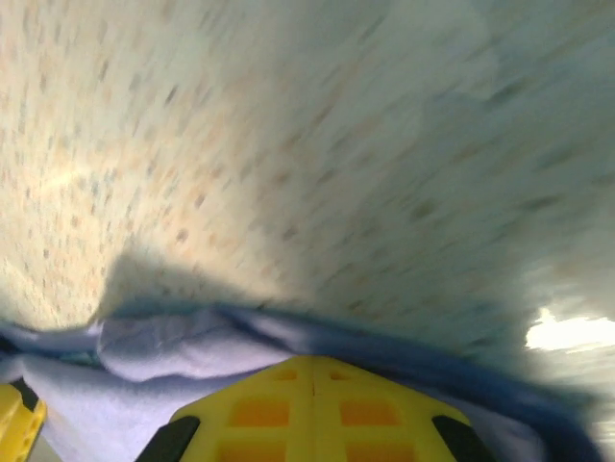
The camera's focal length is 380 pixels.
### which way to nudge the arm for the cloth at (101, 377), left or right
left

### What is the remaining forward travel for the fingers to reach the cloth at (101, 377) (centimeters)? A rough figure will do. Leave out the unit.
6

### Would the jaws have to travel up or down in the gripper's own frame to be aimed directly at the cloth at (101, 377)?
down

